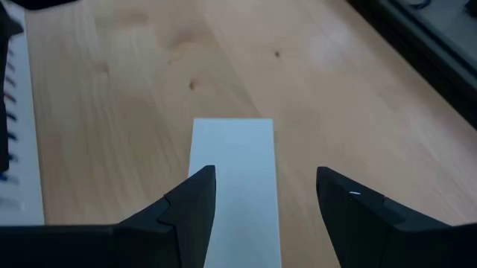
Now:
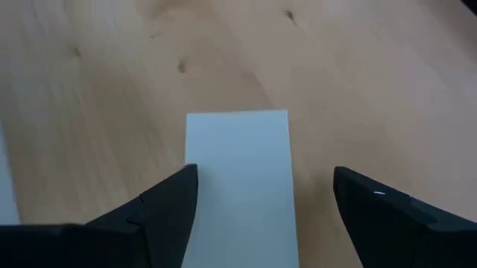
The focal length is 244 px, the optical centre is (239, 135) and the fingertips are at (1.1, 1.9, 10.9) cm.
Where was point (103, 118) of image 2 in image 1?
[123, 123]
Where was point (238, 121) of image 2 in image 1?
[234, 127]
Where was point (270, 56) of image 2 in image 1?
[261, 82]
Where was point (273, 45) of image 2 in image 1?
[264, 74]
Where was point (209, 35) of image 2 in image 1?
[215, 64]
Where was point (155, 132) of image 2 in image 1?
[166, 134]
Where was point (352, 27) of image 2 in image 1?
[323, 66]
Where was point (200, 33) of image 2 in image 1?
[208, 62]
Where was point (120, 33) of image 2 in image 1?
[143, 58]
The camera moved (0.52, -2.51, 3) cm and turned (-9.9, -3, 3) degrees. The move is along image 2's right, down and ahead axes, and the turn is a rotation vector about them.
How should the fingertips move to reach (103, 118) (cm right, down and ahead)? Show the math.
In image 1: (123, 123)
Lens distortion: small
Without the rotation = (123, 123) rotated by (9.9, 3, -3) degrees = (134, 87)
Disparity in x = 134 - 103 = 31 px
Pixels from centre = 134 - 239 = -105 px
Depth = (focal length * move right - pixels from centre * move ahead) / disparity = (244 * 0.52 - (-105) * 3) / 31 = (126.88 - (-315)) / 31 = 441.88 / 31 = 14.3 cm
Right of the camera = (x - centre x) * depth / focal length = (103 - 239) * 14.3 / 244 = -8.0 cm
Down from the camera = (y - centre y) * depth / focal length = (118 - 135) * 14.3 / 244 = -1.0 cm
Offset = (right, down, depth) - fingertips = (-8.0, -1.0, 14.3) - (1.1, 1.9, 10.9) = (-9.1, -2.9, 3.4) cm
Between the fingers? no
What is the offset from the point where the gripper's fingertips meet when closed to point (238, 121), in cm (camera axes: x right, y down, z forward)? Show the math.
In image 1: (234, 127)
Lens distortion: small
Without the rotation = (234, 127) rotated by (9.9, 3, -3) degrees = (245, 84)
Disparity in y = 84 - 121 = -37 px
Pixels from centre = 84 - 135 = -51 px
Depth = (focal length * move down - pixels from centre * move ahead) / disparity = (244 * (-2.51) - (-51) * 3) / (-37) = (-612.44 - (-153)) / (-37) = -459.44 / (-37) = 12.4 cm
Right of the camera = (x - centre x) * depth / focal length = (238 - 239) * 12.4 / 244 = -0.1 cm
Down from the camera = (y - centre y) * depth / focal length = (121 - 135) * 12.4 / 244 = -0.7 cm
Offset = (right, down, depth) - fingertips = (-0.1, -0.7, 12.4) - (1.1, 1.9, 10.9) = (-1.2, -2.6, 1.5) cm
Between the fingers? no
